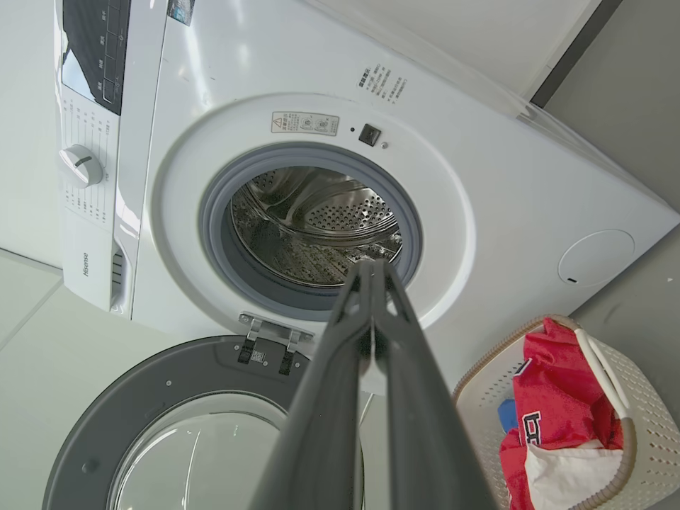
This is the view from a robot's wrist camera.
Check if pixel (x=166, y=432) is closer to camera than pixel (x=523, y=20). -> Yes
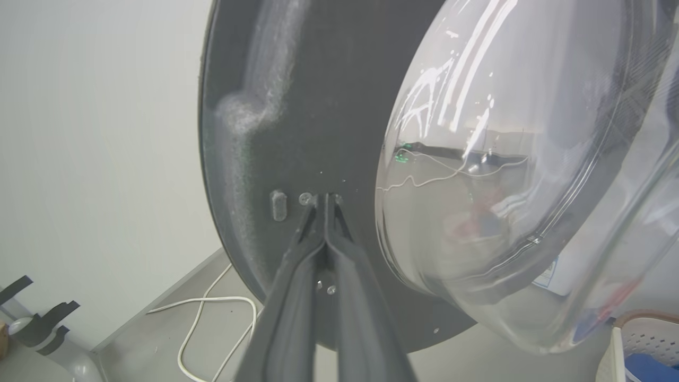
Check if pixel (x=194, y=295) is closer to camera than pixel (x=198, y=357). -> No
